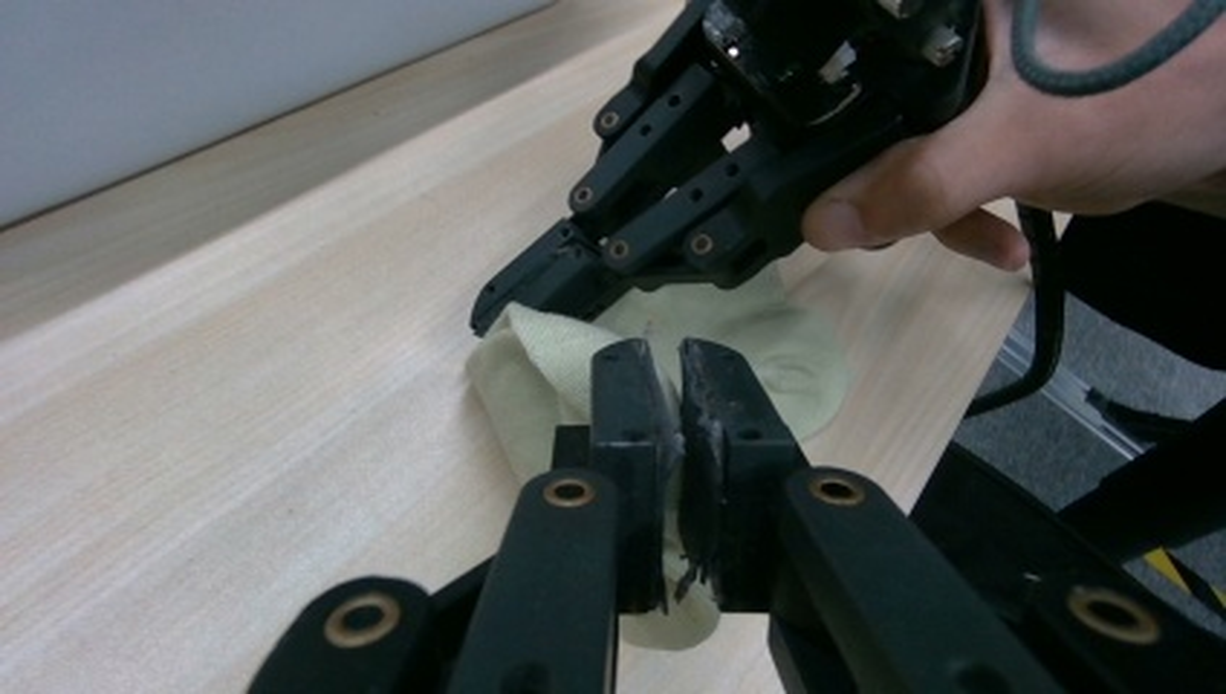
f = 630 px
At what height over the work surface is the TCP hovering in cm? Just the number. 7.6
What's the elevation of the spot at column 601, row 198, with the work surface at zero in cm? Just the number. 5.0
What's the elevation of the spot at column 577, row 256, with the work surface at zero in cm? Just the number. 4.2
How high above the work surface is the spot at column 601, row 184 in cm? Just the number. 5.1
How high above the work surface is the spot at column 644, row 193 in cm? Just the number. 4.7
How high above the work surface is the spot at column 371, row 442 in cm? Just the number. 0.0
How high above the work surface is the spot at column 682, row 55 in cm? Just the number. 7.6
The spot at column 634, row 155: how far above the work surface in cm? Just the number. 5.9
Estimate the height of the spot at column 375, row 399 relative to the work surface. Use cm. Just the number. 0.0
